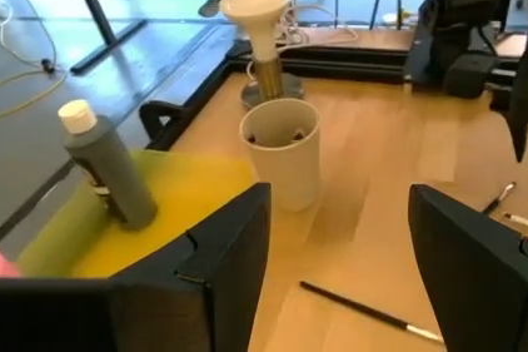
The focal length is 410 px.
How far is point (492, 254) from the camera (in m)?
0.07
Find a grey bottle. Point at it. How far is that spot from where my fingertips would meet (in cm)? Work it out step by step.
Where the fingertips would meet: at (338, 201), depth ~ 11.0 cm
Grey bottle: at (103, 163), depth ~ 40.3 cm
Forward = object depth - fingertip depth = 40.3 - 11.0 = 29.3 cm
Right of the fingertips ~ -20.8 cm
Down from the fingertips ~ 1.4 cm
Straight-line distance = sqrt(forward**2 + right**2 + down**2) = sqrt(29.3**2 + (-20.8)**2 + 1.4**2) = 36.0 cm
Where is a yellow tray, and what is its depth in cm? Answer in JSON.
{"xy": [192, 196], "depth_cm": 49.4}
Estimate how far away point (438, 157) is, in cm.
49.8
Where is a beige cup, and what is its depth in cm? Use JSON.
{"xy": [282, 152], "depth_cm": 38.8}
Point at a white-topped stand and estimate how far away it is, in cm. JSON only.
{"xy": [260, 26], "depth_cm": 53.2}
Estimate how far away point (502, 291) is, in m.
0.07
